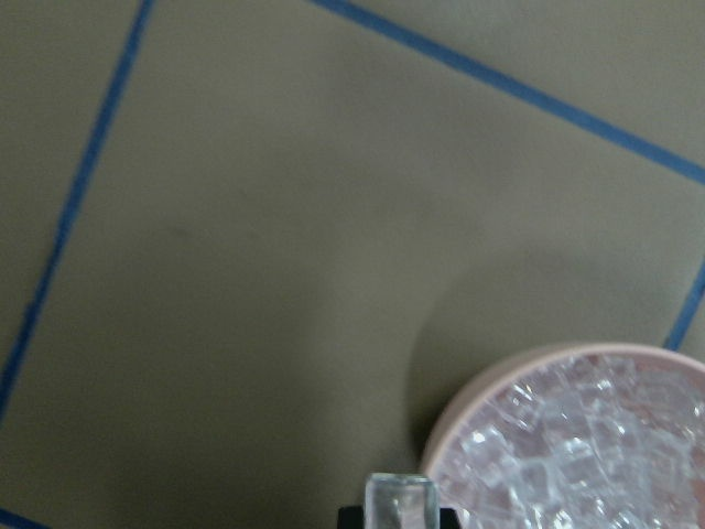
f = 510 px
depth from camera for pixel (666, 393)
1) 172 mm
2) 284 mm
2) 284 mm
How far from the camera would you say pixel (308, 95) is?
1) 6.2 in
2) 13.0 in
2) 13.0 in
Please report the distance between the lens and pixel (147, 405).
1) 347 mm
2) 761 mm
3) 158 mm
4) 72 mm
1) 347 mm
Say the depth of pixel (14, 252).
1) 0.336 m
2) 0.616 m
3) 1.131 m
1) 0.336 m
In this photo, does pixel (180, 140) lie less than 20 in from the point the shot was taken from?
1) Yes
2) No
1) Yes
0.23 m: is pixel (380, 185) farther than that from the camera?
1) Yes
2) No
1) Yes
